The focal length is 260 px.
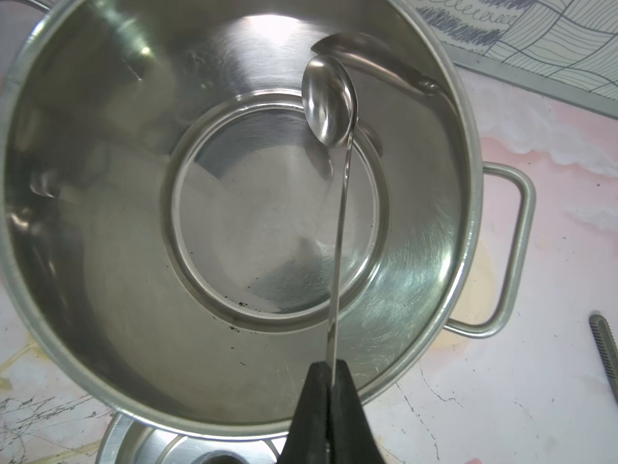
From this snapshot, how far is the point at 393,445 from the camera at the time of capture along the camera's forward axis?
304 mm

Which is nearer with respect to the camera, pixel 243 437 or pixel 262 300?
pixel 243 437

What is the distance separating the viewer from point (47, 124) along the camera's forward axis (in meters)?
0.156

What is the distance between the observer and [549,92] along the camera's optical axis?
33.4 centimetres

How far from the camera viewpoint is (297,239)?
311mm

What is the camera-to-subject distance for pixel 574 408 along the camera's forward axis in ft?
1.016

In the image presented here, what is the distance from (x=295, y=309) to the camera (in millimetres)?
305

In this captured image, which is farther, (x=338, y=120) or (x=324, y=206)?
(x=324, y=206)

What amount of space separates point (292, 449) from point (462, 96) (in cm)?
17.8

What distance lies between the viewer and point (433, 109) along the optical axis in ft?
0.561

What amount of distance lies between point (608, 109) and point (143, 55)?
0.573 meters

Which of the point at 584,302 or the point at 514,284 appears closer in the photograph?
the point at 514,284

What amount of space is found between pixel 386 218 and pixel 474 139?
0.159 m

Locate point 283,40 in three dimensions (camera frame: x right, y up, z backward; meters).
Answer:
(-0.021, 0.151, -0.218)

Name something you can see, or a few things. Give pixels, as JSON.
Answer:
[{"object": "steel spoon", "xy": [340, 241]}]

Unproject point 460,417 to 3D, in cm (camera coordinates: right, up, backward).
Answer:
(18.5, -21.0, -30.7)

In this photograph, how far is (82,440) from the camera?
11.80 inches

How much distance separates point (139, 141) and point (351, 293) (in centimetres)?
25.0
